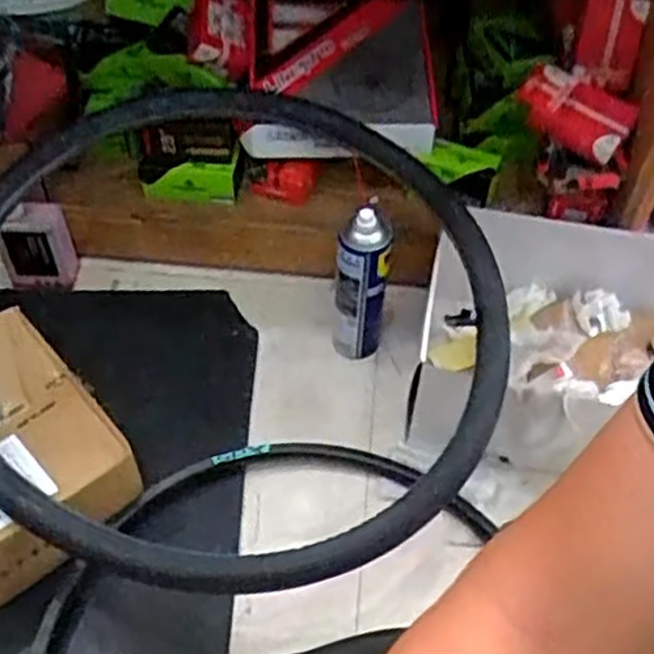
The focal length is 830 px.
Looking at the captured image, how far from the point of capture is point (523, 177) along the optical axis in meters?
1.18

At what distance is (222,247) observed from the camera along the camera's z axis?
4.031ft

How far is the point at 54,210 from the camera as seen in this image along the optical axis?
43.31 inches

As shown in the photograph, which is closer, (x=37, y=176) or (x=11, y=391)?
(x=11, y=391)

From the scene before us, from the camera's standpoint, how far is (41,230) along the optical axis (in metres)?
1.13

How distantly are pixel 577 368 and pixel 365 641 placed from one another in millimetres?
754

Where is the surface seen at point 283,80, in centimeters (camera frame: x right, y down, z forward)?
(-6.0, -34.2, 116.3)

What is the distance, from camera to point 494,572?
1.074ft

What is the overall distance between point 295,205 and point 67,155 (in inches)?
12.95

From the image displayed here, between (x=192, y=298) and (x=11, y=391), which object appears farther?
(x=192, y=298)

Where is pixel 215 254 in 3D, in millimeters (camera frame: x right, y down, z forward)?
(-165, -107, 1232)

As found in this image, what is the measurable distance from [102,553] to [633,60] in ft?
2.96

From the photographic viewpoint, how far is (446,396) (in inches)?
41.13

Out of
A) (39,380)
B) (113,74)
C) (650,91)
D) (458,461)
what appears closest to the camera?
(458,461)

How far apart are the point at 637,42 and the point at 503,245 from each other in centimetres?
31.5

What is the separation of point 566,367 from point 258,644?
0.52 m

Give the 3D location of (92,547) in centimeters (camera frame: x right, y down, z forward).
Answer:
(-22.8, 21.4, 80.3)

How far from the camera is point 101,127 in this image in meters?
1.09

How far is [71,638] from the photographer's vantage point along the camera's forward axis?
904mm

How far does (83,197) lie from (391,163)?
1.407 ft

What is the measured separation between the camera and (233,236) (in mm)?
1225

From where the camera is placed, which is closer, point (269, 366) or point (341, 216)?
point (269, 366)

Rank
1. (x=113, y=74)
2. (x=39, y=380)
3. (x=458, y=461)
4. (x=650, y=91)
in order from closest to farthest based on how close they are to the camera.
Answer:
(x=458, y=461), (x=39, y=380), (x=650, y=91), (x=113, y=74)
